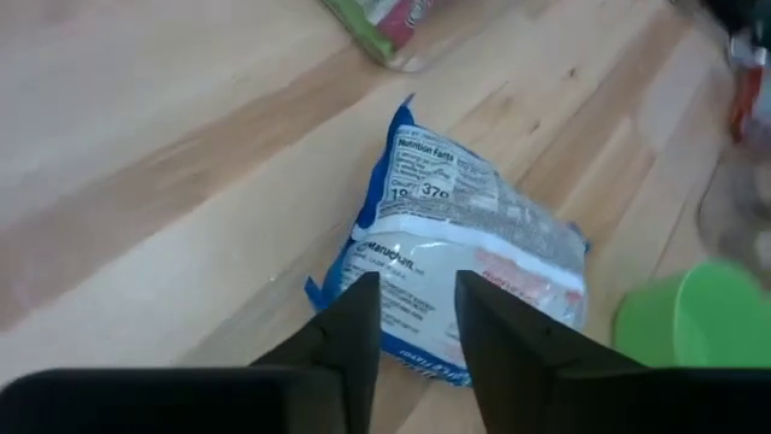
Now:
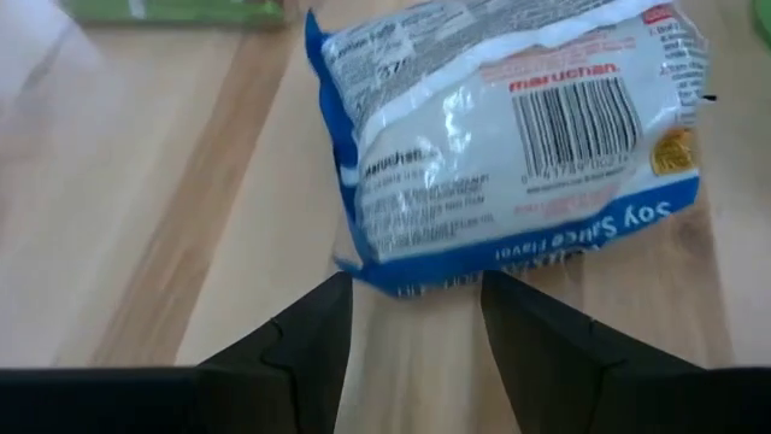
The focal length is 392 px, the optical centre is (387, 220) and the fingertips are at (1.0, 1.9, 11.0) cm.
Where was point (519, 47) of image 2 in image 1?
[505, 255]
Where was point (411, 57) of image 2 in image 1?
[448, 196]
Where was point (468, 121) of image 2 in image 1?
[447, 270]
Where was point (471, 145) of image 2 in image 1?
[440, 286]
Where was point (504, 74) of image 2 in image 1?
[487, 261]
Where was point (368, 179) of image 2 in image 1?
[368, 248]
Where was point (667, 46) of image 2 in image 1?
[566, 313]
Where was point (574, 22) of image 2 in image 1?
[539, 263]
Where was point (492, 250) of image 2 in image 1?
[401, 348]
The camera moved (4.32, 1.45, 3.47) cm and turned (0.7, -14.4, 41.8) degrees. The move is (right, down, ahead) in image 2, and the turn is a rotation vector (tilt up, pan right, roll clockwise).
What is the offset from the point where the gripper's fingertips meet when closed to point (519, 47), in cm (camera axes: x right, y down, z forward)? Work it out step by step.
Same point in image 1: (505, 255)
Lens distortion: small
Without the rotation = (505, 255) rotated by (-0.7, 14.4, -41.8) degrees = (609, 129)
Disparity in x = 609 - 519 = 90 px
Pixels from centre = 609 - 387 = 222 px
Depth = (focal length * move right - pixels from centre * move ahead) / disparity = (392 * 4.32 - 222 * 3.47) / 90 = (1693.44 - 770.34) / 90 = 923.1 / 90 = 10.3 cm
Right of the camera = (x - centre x) * depth / focal length = (519 - 387) * 10.3 / 392 = 3.5 cm
Down from the camera = (y - centre y) * depth / focal length = (47 - 220) * 10.3 / 392 = -4.5 cm
Offset = (right, down, depth) - fingertips = (3.5, -4.5, 10.3) - (1.0, 1.9, 11.0) = (2.5, -6.4, -0.7) cm
Is that point where the fingertips would close? no
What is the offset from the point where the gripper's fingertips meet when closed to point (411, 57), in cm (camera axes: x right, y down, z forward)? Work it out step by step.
Same point in image 1: (448, 196)
Lens distortion: small
Without the rotation = (448, 196) rotated by (-0.7, 14.4, -41.8) degrees = (513, 126)
Disparity in x = 513 - 411 = 102 px
Pixels from centre = 513 - 387 = 126 px
Depth = (focal length * move right - pixels from centre * move ahead) / disparity = (392 * 4.32 - 126 * 3.47) / 102 = (1693.44 - 437.22) / 102 = 1256.22 / 102 = 12.3 cm
Right of the camera = (x - centre x) * depth / focal length = (411 - 387) * 12.3 / 392 = 0.8 cm
Down from the camera = (y - centre y) * depth / focal length = (57 - 220) * 12.3 / 392 = -5.1 cm
Offset = (right, down, depth) - fingertips = (0.8, -5.1, 12.3) - (1.0, 1.9, 11.0) = (-0.2, -7.0, 1.3) cm
Is that point where the fingertips would close? no
